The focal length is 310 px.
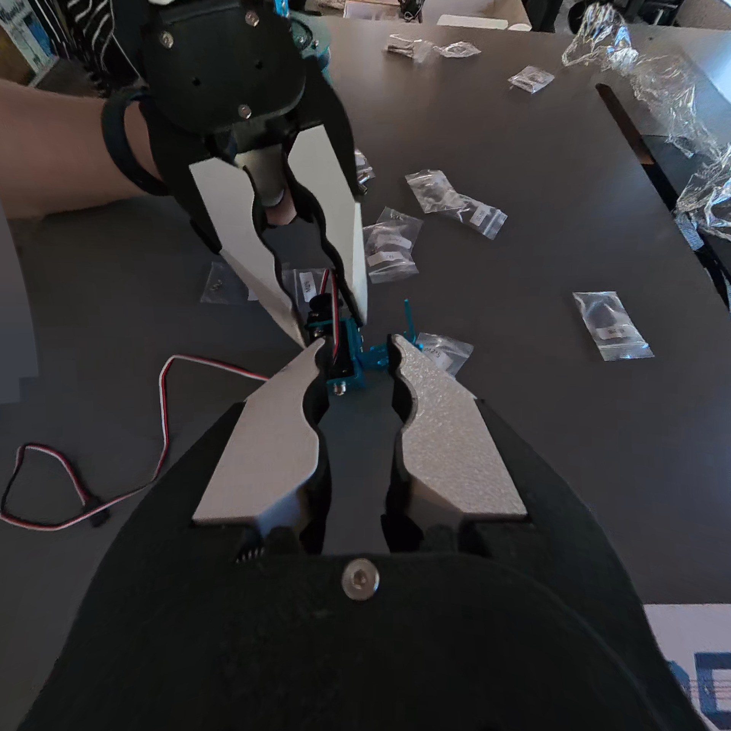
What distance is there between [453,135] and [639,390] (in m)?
0.320

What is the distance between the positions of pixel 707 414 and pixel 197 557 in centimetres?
31.1

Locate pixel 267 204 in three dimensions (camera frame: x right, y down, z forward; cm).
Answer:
(-6.5, -10.7, 20.4)

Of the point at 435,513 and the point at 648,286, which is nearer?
the point at 435,513

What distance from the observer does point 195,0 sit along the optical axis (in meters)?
0.137

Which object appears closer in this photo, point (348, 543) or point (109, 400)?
point (348, 543)

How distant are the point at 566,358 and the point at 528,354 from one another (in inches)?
1.12

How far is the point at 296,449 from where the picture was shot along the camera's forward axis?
0.078 metres

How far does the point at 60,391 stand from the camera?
20.1cm

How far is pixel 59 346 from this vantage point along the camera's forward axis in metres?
0.215

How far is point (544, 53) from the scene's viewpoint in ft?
1.462

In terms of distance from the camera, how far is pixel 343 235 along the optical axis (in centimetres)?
16.0

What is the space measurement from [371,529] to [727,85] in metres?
2.126

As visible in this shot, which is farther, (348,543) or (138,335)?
(138,335)

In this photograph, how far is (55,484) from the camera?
0.582ft

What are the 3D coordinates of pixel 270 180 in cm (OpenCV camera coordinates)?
(-5.8, -11.3, 18.7)

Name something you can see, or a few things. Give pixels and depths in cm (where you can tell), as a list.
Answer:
- servo [340,352]
- dark table [556,411]: 21.0 cm

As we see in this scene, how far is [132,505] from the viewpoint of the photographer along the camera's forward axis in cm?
17.5
